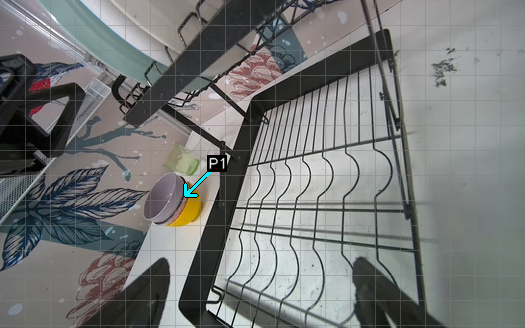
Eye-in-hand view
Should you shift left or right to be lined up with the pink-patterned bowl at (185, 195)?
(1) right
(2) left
(2) left
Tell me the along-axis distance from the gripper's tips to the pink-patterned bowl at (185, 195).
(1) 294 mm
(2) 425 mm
(1) 294 mm
